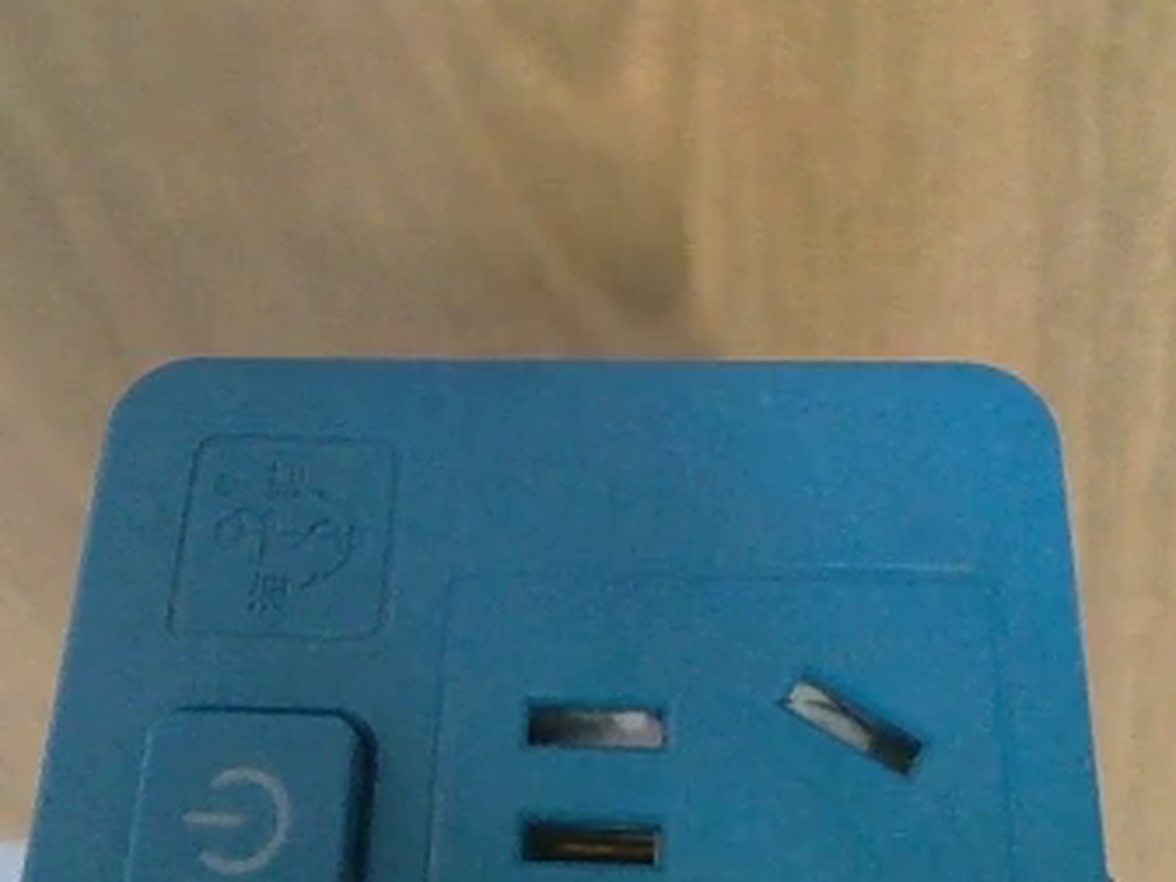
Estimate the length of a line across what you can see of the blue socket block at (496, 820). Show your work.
Physical size ≈ 5.7 cm
Opposite edges: (36, 820), (1097, 820)
Size in the image = 1097 - 36 = 1061 px
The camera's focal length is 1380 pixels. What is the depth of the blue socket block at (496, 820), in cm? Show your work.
Distance = focal length × physical size / size in the image = 1380 × 5.7 / 1061 = 7.4 cm
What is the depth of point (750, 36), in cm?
11.3
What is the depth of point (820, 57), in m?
0.11
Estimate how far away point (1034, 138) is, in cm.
11.5
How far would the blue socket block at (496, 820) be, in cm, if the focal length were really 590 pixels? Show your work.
Distance = focal length × physical size / size in the image = 590 × 5.7 / 1061 = 3.2 cm
